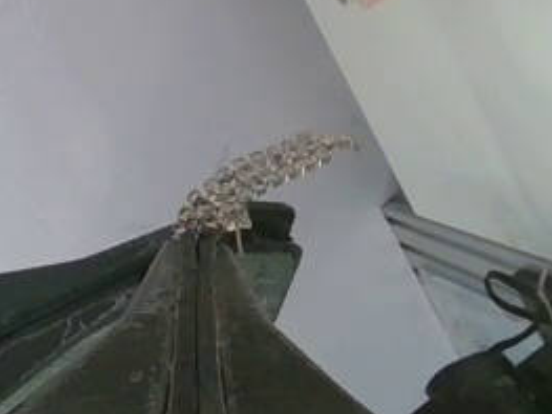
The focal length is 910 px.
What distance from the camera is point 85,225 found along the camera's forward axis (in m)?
0.772

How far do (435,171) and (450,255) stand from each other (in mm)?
100

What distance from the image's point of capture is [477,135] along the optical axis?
0.618 m

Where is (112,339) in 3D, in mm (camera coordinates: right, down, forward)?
(-18, 14, 99)

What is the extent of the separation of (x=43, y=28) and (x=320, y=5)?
0.748 feet

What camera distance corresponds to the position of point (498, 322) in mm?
769

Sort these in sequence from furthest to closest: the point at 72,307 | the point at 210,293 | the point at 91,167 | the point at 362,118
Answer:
the point at 362,118 → the point at 91,167 → the point at 72,307 → the point at 210,293

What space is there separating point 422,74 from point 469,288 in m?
0.229

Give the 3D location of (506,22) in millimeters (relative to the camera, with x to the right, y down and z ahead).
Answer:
(126, -102, 505)

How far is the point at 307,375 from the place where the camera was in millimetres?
91

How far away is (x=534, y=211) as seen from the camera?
1.997ft

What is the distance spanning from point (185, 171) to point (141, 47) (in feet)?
0.378

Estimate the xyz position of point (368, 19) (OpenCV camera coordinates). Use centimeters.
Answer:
(6.6, -13.6, 65.9)

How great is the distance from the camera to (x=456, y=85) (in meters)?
0.598

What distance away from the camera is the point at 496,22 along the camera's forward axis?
1.683ft

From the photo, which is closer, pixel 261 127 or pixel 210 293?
pixel 210 293

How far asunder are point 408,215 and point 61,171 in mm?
307

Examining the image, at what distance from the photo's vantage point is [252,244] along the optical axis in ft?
0.524

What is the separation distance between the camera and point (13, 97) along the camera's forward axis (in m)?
0.732

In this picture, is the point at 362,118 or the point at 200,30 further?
the point at 362,118

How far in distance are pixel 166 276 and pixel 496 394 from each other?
457 millimetres

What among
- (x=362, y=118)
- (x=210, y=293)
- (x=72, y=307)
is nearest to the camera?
(x=210, y=293)
